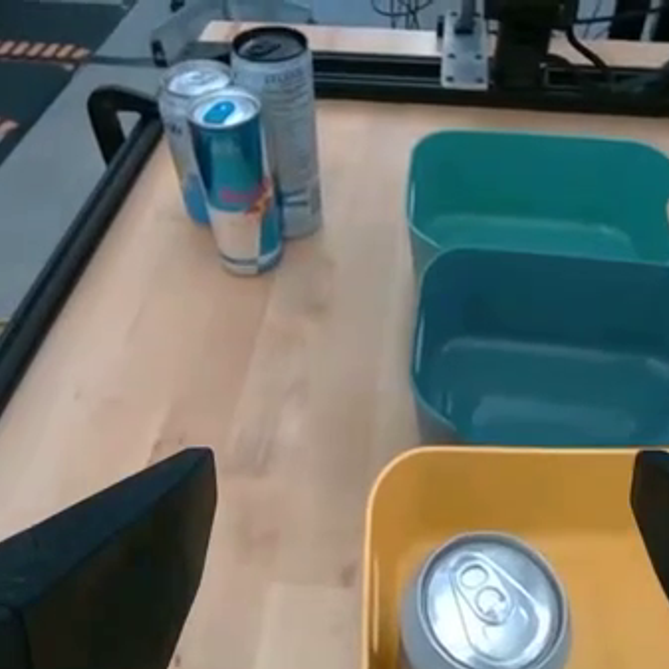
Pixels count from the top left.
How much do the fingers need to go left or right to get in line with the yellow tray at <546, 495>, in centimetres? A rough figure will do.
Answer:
My estimate is 8 centimetres right.
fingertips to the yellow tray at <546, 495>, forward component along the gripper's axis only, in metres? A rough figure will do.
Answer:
Around 0.21 metres to go.
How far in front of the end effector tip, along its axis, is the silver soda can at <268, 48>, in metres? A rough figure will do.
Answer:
Estimated 0.40 metres.
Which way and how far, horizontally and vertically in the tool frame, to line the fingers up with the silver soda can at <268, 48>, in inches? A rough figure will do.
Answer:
It's 3 inches left and 4 inches up.
